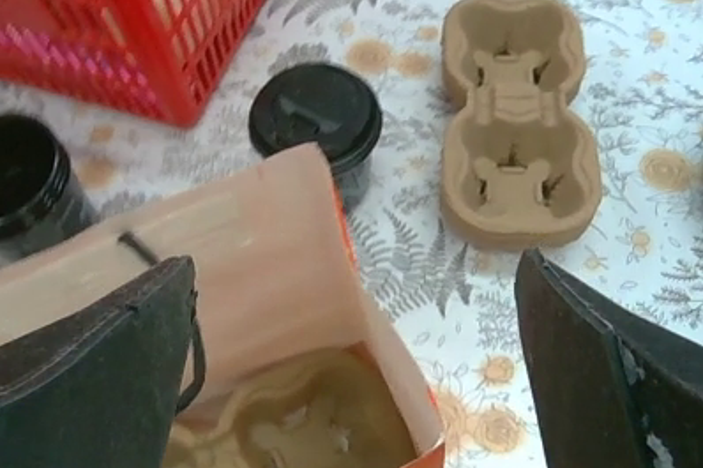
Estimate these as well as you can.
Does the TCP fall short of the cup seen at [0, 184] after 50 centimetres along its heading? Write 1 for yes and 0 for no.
0
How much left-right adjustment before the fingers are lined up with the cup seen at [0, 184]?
It comes to 25.9 centimetres left.
